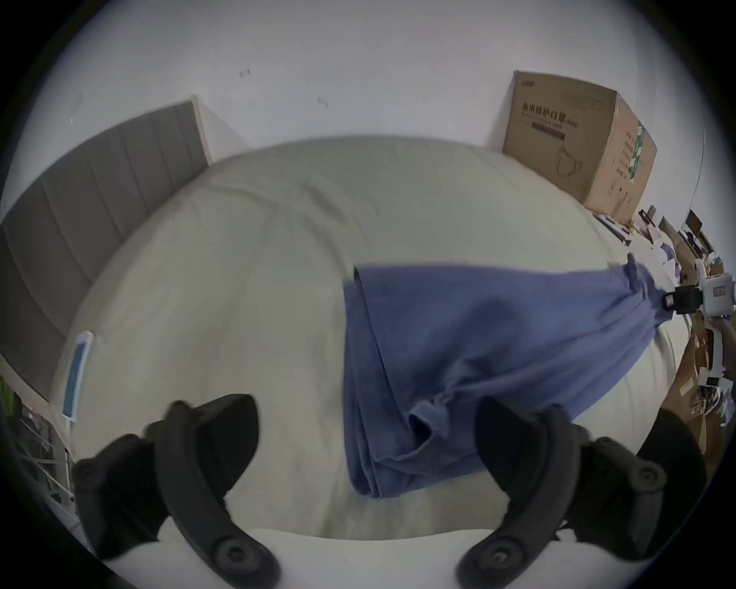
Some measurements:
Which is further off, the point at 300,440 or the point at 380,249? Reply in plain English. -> The point at 380,249 is the more distant one.
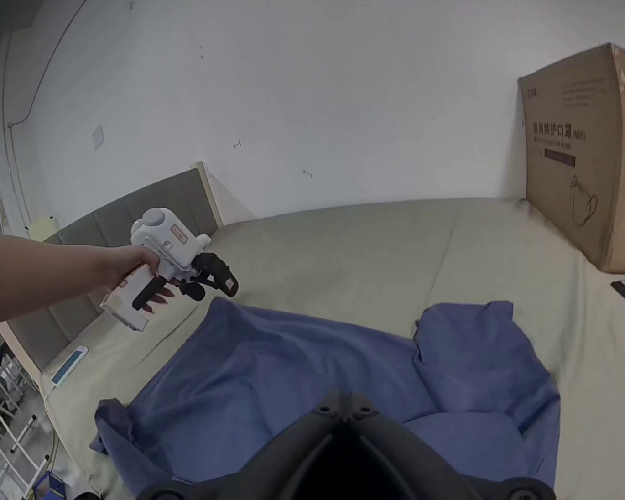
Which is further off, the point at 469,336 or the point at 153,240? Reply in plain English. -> The point at 153,240 is the more distant one.
